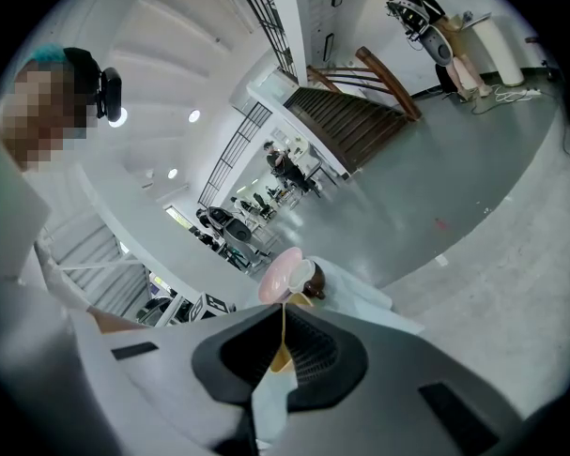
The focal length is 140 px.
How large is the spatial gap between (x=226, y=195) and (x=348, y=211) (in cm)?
620.0

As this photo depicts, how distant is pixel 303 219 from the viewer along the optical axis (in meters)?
2.404

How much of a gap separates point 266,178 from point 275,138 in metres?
1.708

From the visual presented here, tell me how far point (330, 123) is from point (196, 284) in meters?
3.428

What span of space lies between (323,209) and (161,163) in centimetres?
650.0

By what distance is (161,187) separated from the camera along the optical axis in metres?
4.990

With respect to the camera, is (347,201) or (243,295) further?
(347,201)

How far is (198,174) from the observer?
591.0 cm

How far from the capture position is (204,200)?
6.551 m

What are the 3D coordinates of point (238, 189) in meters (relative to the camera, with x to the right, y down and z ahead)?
(-2.144, -1.793, 6.202)

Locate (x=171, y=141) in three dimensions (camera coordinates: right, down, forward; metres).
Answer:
(-4.532, -3.529, 4.271)

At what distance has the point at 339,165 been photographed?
1.967m

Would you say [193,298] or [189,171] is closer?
[193,298]

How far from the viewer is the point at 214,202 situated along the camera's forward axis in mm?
6610

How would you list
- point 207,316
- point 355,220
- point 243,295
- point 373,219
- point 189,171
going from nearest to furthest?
point 207,316 < point 243,295 < point 373,219 < point 355,220 < point 189,171

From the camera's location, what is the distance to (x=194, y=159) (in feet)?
18.224

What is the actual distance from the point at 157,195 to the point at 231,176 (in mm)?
3470

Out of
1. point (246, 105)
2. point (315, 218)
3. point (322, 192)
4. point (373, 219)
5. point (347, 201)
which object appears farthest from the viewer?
point (246, 105)

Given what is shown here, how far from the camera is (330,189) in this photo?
236.5 cm

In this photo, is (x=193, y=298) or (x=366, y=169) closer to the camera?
(x=193, y=298)

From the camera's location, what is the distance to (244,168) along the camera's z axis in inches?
225.37

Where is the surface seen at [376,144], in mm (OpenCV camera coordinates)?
(1381, -1268, 1777)

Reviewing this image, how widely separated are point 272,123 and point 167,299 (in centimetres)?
604.5
